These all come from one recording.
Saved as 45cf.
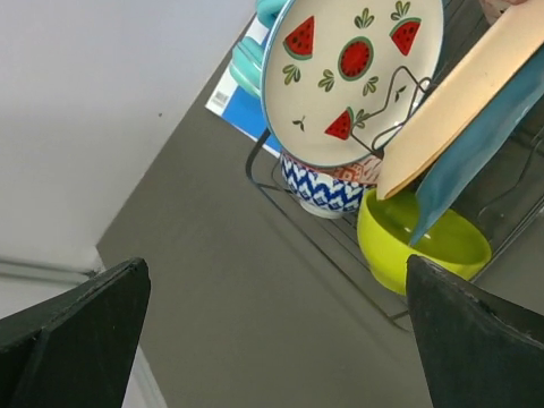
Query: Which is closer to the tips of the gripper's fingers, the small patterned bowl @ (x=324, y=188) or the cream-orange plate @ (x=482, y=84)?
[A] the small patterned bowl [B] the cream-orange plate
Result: B
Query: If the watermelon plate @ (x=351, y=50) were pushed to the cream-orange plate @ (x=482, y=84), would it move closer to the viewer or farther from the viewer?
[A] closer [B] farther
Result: A
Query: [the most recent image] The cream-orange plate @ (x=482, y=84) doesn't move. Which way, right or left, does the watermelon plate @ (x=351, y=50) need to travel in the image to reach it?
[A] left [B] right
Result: B
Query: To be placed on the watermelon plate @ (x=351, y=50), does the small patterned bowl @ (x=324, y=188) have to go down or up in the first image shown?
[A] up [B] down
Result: A
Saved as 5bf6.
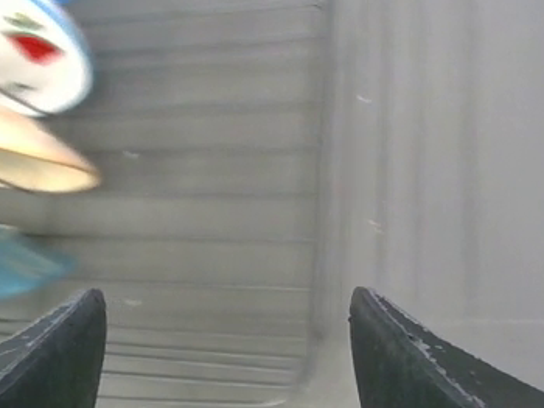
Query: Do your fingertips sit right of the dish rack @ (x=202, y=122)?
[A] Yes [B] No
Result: A
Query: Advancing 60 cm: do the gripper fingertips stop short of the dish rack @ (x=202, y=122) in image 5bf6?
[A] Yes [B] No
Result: B
